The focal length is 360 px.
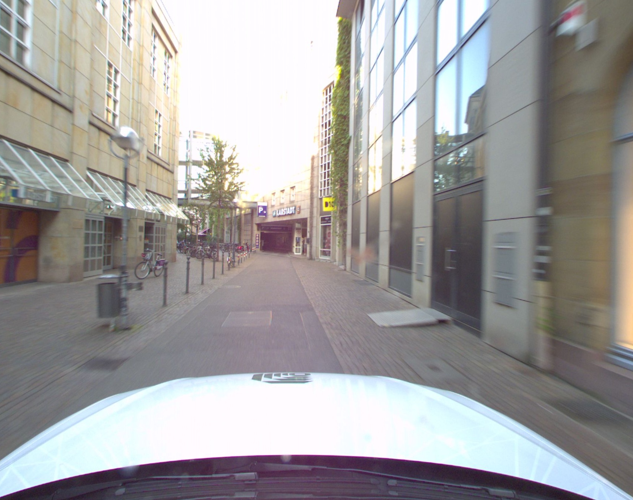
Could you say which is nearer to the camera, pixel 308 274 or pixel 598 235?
pixel 598 235

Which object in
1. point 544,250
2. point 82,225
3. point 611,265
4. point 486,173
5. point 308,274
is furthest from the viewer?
point 308,274

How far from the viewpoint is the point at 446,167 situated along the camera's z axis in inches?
298

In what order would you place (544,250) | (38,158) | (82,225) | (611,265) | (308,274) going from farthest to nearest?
(308,274)
(82,225)
(38,158)
(544,250)
(611,265)

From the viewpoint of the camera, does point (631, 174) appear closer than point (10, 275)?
Yes

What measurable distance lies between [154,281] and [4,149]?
228 inches

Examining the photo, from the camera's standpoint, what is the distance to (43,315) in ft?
21.5

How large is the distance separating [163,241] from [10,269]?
1110 centimetres

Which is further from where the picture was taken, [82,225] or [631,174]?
[82,225]

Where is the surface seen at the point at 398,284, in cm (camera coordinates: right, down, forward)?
(208, 88, 982)

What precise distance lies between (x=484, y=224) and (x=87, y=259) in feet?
41.9

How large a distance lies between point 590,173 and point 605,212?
1.38ft

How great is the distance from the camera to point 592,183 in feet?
13.1

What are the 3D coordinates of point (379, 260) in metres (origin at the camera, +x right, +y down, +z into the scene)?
(1.87, 0.30, 11.52)

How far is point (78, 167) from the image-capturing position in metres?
10.8

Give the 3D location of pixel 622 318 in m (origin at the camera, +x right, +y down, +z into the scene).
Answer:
(3.10, 0.68, 4.12)

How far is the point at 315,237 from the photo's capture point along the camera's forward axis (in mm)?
26974

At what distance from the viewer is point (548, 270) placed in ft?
15.0

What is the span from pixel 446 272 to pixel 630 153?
3395mm

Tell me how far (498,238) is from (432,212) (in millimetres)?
2451

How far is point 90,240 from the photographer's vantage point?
12.4m

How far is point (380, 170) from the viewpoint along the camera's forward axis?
452 inches

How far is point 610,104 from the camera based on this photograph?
396 cm
